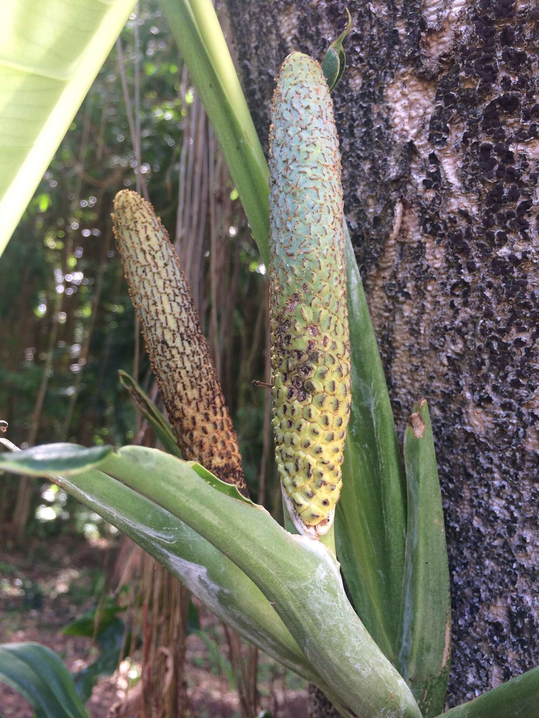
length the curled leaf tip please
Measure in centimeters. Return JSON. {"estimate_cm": 4}
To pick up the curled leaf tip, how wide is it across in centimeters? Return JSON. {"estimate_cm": 1}
